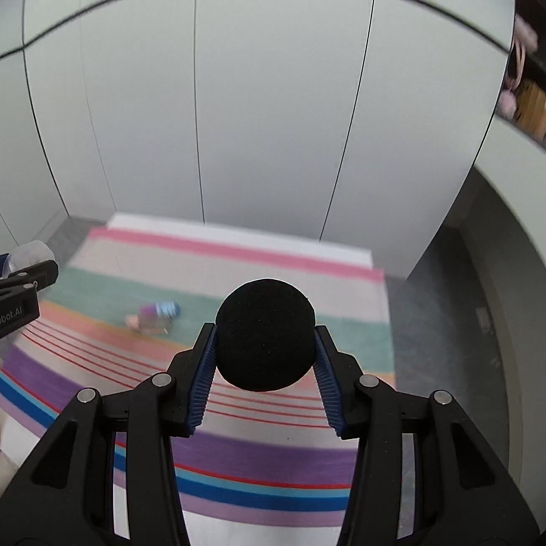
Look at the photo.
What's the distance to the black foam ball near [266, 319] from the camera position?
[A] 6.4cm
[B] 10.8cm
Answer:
B
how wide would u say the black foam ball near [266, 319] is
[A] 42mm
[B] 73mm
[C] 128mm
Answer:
A
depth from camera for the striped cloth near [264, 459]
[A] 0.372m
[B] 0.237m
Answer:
B
